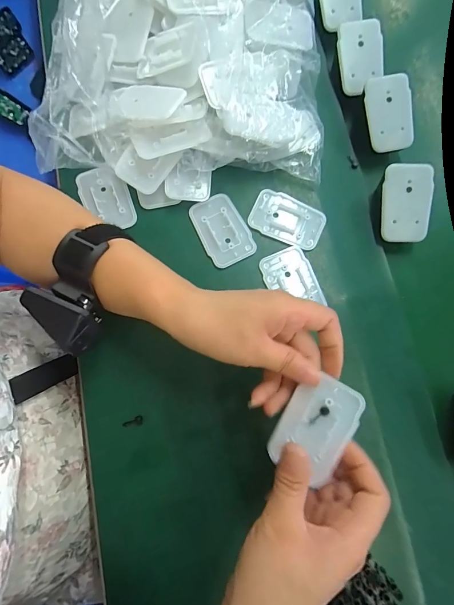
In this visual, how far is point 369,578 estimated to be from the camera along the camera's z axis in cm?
26.2

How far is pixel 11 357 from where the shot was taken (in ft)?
1.04

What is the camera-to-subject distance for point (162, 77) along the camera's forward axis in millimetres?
306

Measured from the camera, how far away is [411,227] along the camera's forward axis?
0.999ft

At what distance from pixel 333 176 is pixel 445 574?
0.38 meters

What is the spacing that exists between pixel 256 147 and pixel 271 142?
0.050 feet

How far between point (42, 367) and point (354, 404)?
0.908ft

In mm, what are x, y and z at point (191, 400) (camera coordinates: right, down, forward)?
(-31, 86, 290)

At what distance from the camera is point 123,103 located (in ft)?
1.04

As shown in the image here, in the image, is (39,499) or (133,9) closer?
(39,499)

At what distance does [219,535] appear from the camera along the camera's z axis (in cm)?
26.2

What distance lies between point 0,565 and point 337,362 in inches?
9.58

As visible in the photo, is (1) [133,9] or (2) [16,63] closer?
(1) [133,9]

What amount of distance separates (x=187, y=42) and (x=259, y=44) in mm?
65

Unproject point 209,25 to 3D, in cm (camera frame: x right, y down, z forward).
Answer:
(-1.6, -24.8, 29.7)

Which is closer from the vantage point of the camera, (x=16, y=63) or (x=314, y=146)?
(x=314, y=146)

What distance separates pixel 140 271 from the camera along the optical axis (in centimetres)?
23.7

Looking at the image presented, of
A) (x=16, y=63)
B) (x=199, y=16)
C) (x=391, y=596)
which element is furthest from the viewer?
(x=16, y=63)

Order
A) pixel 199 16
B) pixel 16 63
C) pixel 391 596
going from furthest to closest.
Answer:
pixel 16 63
pixel 199 16
pixel 391 596

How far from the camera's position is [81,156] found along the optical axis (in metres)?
0.30

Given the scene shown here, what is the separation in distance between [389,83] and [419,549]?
44.1cm

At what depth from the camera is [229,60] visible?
296 mm

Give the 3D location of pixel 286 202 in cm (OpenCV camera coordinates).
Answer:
(5.8, -9.8, 32.2)
